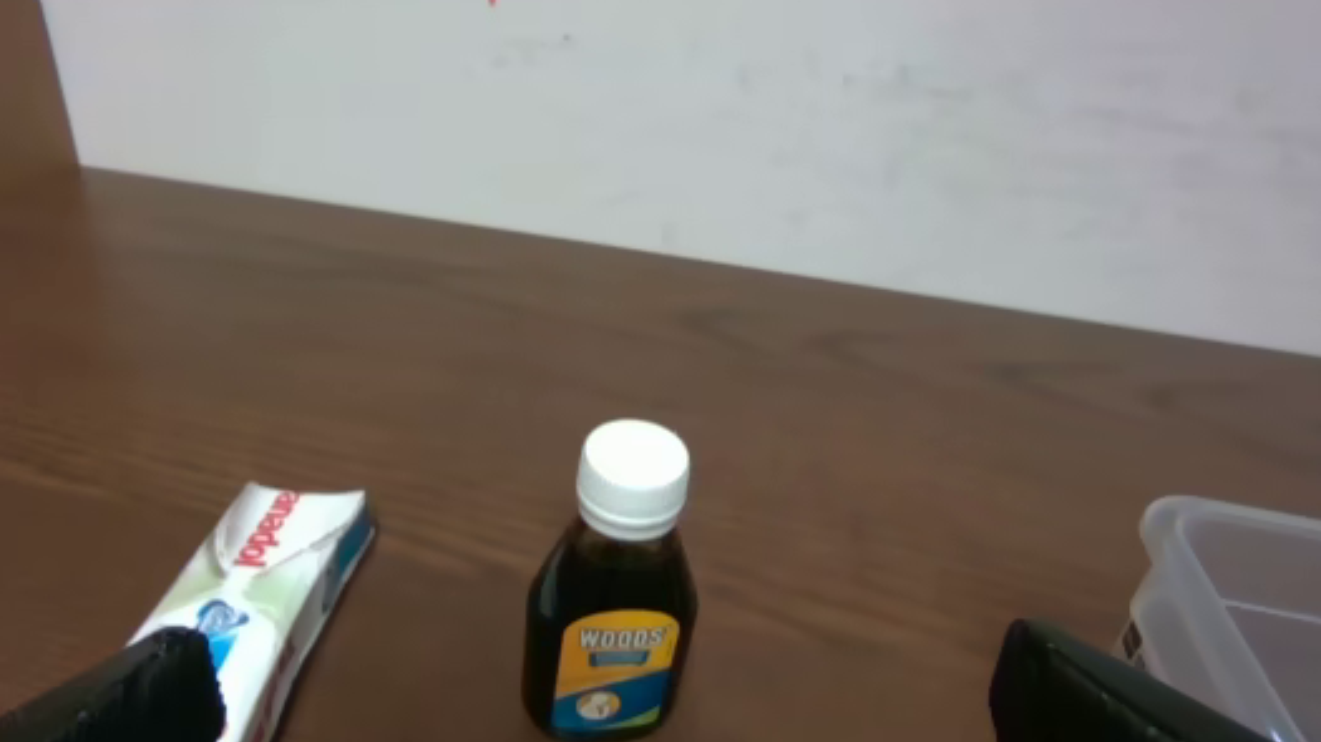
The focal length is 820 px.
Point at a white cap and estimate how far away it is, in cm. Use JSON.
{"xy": [635, 451], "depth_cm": 22.1}
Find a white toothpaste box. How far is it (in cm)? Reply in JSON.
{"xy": [255, 592], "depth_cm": 26.9}
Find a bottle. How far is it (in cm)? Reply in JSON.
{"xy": [612, 602], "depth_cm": 23.1}
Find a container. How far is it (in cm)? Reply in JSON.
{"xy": [1276, 612], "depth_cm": 24.7}
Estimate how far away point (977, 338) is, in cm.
54.5
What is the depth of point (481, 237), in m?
0.611
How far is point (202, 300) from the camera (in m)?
0.496
